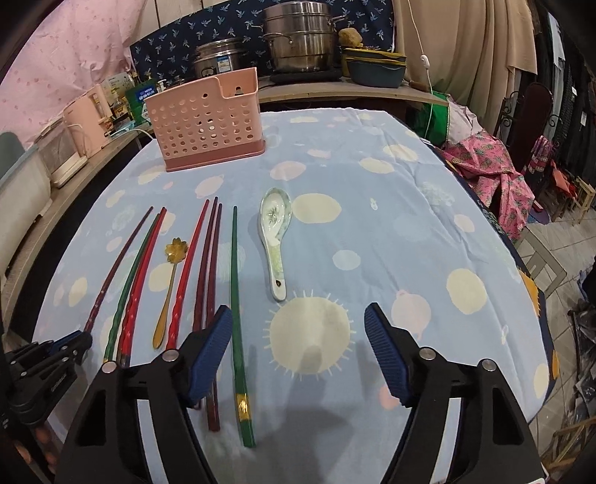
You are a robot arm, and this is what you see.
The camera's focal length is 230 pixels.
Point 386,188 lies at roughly 26.1 centimetres from the camera.
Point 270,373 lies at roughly 14.4 centimetres from the camera.
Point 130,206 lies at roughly 29.7 centimetres from the camera.
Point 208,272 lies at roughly 20.4 centimetres from the camera.
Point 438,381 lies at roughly 5.6 centimetres from the camera.
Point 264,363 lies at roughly 14.9 centimetres from the camera.
